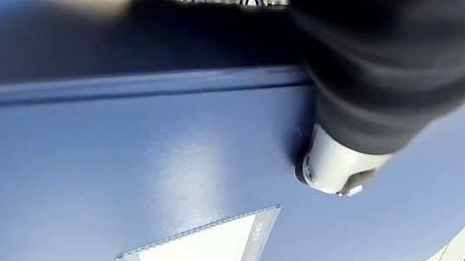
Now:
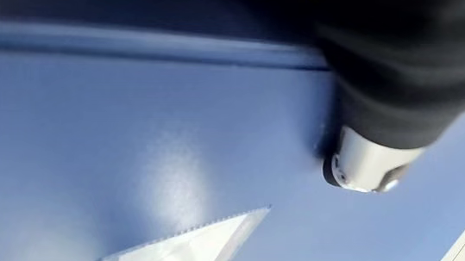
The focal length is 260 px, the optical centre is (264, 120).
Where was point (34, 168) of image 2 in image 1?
out of view
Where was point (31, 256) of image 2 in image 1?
out of view
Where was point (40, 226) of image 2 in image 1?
out of view
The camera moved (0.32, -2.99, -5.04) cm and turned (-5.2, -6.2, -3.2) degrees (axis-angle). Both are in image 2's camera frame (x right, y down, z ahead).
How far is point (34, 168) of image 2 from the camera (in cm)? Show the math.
Same point in image 1: out of view, so can't triangulate
Depth ≈ 6.1 cm
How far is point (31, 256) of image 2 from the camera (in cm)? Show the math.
Same point in image 1: out of view, so can't triangulate
Depth ≈ 7.5 cm
